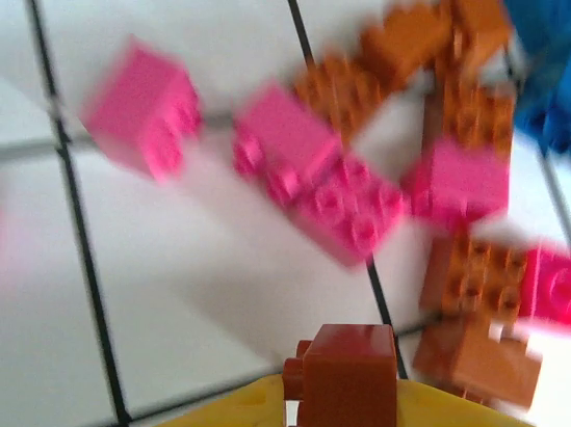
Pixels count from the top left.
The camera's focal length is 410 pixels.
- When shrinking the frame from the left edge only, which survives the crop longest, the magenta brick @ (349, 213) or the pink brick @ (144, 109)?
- The magenta brick
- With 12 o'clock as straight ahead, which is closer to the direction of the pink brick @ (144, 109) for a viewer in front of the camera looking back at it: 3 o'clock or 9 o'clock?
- 3 o'clock
